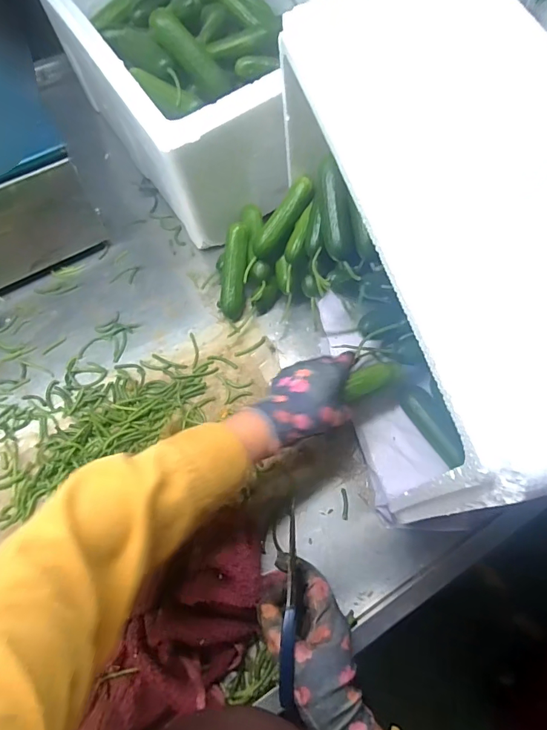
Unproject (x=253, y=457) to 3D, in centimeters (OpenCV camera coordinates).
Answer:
(-1.8, 8.0, 36.7)

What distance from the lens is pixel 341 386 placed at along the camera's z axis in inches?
17.31

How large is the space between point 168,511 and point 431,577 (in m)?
0.293

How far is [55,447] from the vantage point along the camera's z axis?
1.650 feet

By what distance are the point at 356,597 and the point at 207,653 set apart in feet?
0.519

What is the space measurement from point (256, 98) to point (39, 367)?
1.400 feet

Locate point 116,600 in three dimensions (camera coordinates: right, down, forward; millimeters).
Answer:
(-105, 157, 281)

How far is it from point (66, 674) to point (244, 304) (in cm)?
44.1

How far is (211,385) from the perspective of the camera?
0.541 meters

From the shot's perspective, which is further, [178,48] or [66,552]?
[178,48]

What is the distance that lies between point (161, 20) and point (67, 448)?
52.7 centimetres

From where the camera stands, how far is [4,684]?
0.192 m

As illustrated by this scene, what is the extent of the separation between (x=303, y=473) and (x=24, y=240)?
0.530 m

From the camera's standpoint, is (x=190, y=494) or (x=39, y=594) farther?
(x=190, y=494)

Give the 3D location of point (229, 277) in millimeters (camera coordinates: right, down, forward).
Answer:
(-59, -117, 562)

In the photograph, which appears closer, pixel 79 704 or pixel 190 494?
pixel 79 704

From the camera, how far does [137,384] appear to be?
540 mm

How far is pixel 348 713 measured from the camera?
1.077 feet

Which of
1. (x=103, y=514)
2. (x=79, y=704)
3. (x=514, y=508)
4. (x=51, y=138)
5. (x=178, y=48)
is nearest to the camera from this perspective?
(x=79, y=704)

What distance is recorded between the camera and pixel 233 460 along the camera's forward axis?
35.1cm

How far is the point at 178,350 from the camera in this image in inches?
22.11

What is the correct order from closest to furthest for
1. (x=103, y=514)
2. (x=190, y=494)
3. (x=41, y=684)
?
1. (x=41, y=684)
2. (x=103, y=514)
3. (x=190, y=494)

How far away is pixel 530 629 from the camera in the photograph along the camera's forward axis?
3.563 feet
